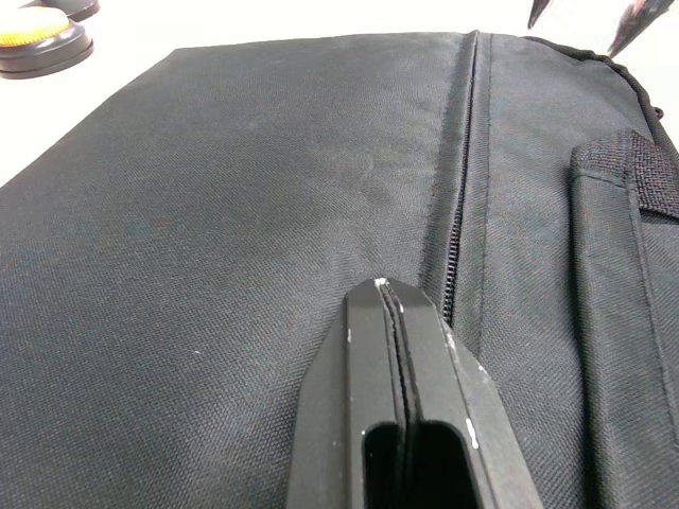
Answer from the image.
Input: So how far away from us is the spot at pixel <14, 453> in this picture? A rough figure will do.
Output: 8 cm
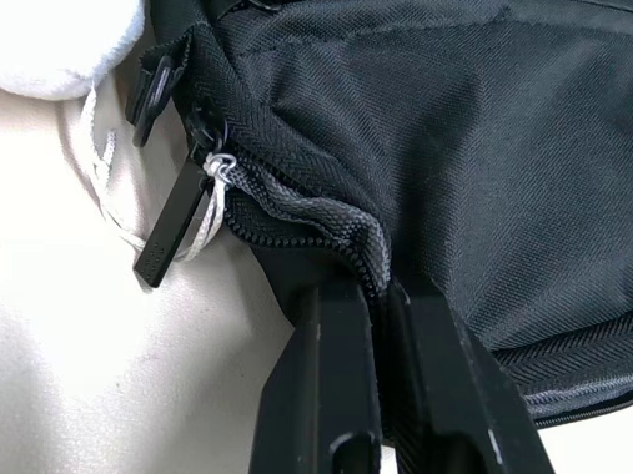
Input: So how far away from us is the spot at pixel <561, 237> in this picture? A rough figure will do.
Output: 11 cm
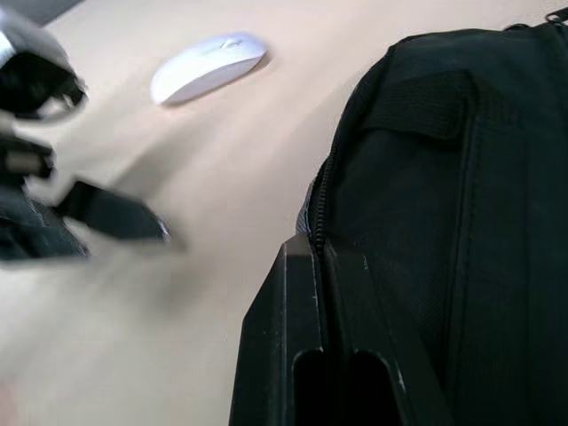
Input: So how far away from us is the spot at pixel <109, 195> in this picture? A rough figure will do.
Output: 21 cm
